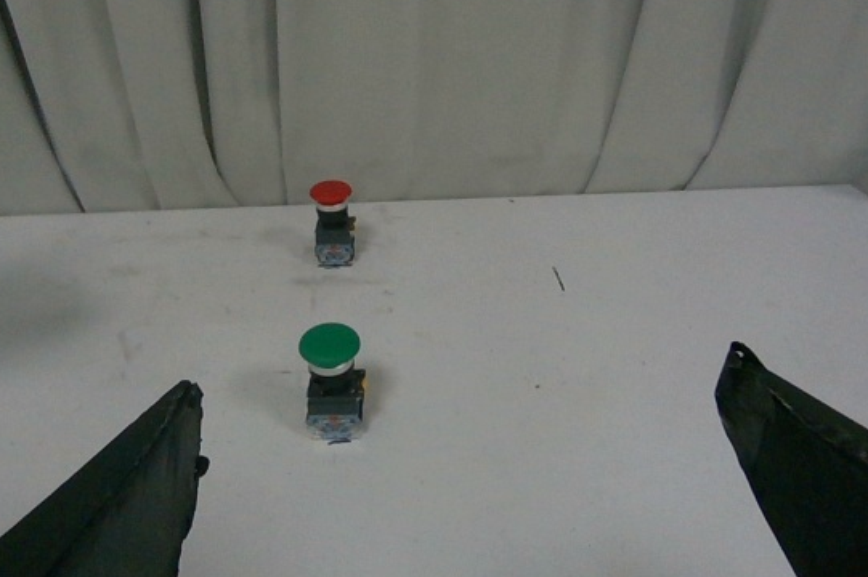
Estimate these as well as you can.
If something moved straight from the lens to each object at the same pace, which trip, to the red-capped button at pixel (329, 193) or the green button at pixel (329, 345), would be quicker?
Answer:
the green button
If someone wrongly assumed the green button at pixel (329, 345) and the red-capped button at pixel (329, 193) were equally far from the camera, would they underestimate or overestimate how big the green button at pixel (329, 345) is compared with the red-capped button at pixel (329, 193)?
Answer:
overestimate
